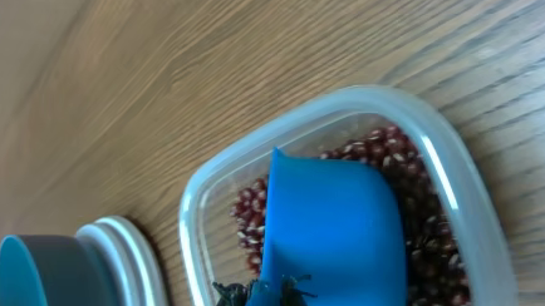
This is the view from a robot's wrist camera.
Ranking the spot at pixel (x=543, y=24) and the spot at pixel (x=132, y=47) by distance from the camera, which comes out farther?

The spot at pixel (x=132, y=47)

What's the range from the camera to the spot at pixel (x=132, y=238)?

0.378 m

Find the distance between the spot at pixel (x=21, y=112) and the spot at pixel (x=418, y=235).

0.688 m

